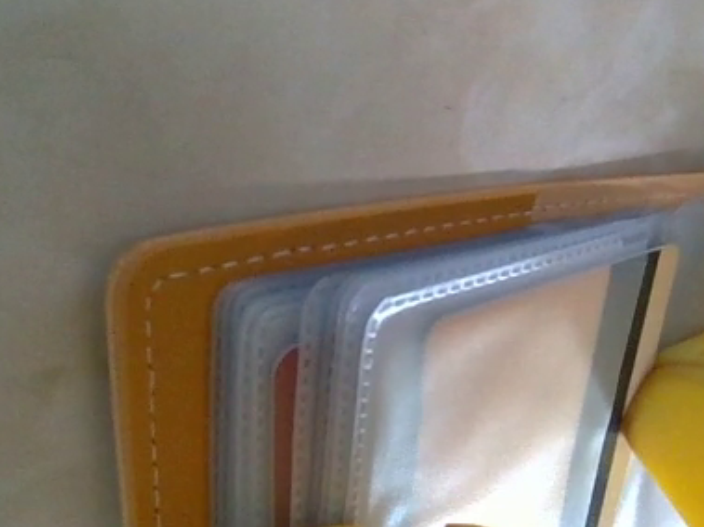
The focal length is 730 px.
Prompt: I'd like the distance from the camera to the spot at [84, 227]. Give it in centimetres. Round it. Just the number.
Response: 7

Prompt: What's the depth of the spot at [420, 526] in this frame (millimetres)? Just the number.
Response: 98

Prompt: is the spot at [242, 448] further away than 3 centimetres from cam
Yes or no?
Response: yes

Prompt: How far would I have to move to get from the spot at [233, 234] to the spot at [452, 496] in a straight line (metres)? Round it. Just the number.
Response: 0.05

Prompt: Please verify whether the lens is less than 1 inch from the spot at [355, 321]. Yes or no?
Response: no

